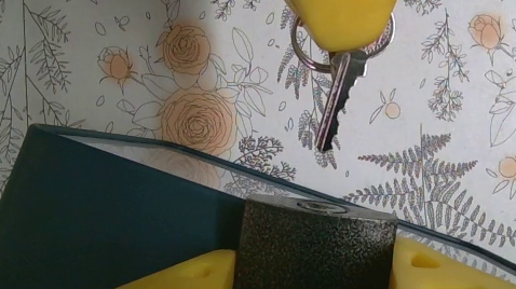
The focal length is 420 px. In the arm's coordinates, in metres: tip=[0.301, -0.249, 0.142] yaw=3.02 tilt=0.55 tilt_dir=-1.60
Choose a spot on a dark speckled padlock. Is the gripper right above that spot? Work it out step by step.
Dark speckled padlock: pixel (316, 279)
Spot straight below the gripper: (306, 266)
Gap right in the image ≈ 0.003 m
Gap up in the image ≈ 0.000 m
Image right, in the arm's axes = (cos(yaw), sin(yaw)) = (cos(3.02), sin(3.02)) = (-0.993, 0.121)
Image up, in the arm's axes = (-sin(yaw), cos(yaw)) = (-0.121, -0.993)
Move = gap right × image right + gap up × image up = 0.003 × (-0.993, 0.121) + 0.000 × (-0.121, -0.993) = (-0.003, 0.000) m
Goal = tip + move = (0.301, -0.249) + (-0.003, 0.000) = (0.298, -0.249) m
Length of the move = √((-0.003)² + 0.000²) = 0.003 m
Lined up (within 0.02 m)? 0.003 < 0.02, so yes
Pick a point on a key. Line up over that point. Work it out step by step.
Key: pixel (334, 99)
Spot straight below the gripper: (306, 266)
Gap right in the image ≈ 0.007 m
Gap up in the image ≈ 0.038 m
Image right, in the arm's axes = (cos(yaw), sin(yaw)) = (cos(3.02), sin(3.02)) = (-0.993, 0.121)
Image up, in the arm's axes = (-sin(yaw), cos(yaw)) = (-0.121, -0.993)
Move = gap right × image right + gap up × image up = 0.007 × (-0.993, 0.121) + 0.038 × (-0.121, -0.993) = (-0.012, -0.037) m
Goal = tip + move = (0.301, -0.249) + (-0.012, -0.037) = (0.289, -0.286) m
Length of the move = √((-0.012)² + (-0.037)²) = 0.039 m
Lined up before moving (within 0.02 m)? 0.039 ≥ 0.02, so no
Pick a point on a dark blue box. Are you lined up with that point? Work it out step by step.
Dark blue box: pixel (90, 221)
Spot straight below the gripper: (306, 266)
Gap right in the image ≈ -0.051 m
Gap up in the image ≈ 0.010 m
Image right, in the arm's axes = (cos(yaw), sin(yaw)) = (cos(3.02), sin(3.02)) = (-0.993, 0.121)
Image up, in the arm's axes = (-sin(yaw), cos(yaw)) = (-0.121, -0.993)
Move = gap right × image right + gap up × image up = -0.051 × (-0.993, 0.121) + 0.010 × (-0.121, -0.993) = (0.049, -0.016) m
Goal = tip + move = (0.301, -0.249) + (0.049, -0.016) = (0.350, -0.265) m
Length of the move = √(0.049² + (-0.016)²) = 0.052 m
Lined up (within 0.02 m)? 0.052 ≥ 0.02, so no
